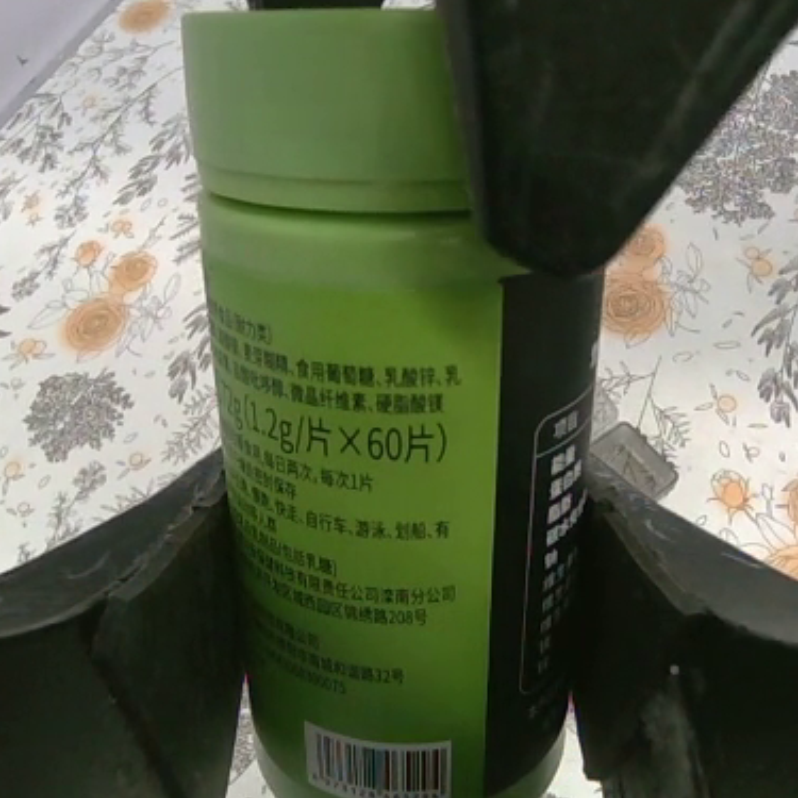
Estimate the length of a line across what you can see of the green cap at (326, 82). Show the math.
Actual size ≈ 1.8 cm
Edges: (326, 11), (326, 209)
Size in pixels = 209 - 11 = 198 px
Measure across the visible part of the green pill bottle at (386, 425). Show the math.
Actual size ≈ 4.5 cm
Edges: (224, 441), (590, 407)
Size in pixels = sqrt((590 - 224)^2 + (441 - 407)^2) = 368 px
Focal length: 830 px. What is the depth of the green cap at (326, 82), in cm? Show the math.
Distance = focal length * actual size / size in pixels = 830 * 1.8 / 198 = 7.5 cm
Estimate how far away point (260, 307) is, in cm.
8.8
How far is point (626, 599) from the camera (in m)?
0.096
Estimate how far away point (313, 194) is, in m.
0.081
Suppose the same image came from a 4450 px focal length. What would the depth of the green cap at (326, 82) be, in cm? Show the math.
Distance = focal length * actual size / size in pixels = 4450 * 1.8 / 198 = 40.5 cm
